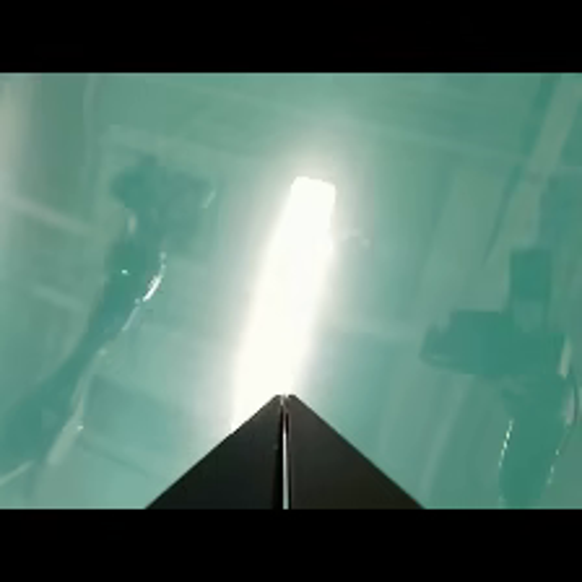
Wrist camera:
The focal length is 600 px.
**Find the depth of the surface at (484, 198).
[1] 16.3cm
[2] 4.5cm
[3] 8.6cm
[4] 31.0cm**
4

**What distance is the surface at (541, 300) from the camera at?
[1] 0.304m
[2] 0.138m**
1

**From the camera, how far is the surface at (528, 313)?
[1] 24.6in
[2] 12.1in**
2

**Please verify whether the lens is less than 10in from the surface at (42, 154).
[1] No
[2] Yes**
1

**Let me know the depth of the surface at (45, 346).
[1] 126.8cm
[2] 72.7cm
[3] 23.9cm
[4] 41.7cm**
4

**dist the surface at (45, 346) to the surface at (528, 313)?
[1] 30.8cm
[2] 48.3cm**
1

